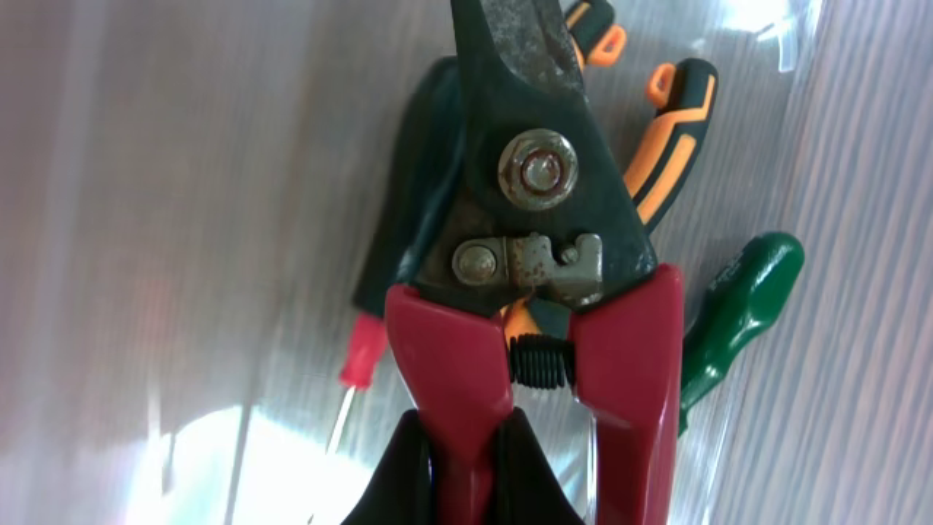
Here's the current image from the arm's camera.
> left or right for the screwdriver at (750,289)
Right, I think.
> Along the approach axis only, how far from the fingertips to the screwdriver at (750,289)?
Roughly 5.5 cm ahead of the tips.
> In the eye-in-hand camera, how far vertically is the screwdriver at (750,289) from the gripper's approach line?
Jog 0.2 cm up.
